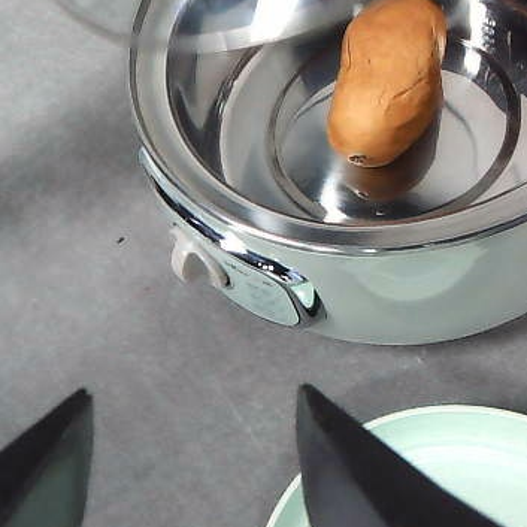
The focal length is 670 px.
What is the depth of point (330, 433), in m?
0.105
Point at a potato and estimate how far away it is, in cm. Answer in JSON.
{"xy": [385, 100], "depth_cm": 32.4}
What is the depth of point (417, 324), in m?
0.313
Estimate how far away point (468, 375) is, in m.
0.355
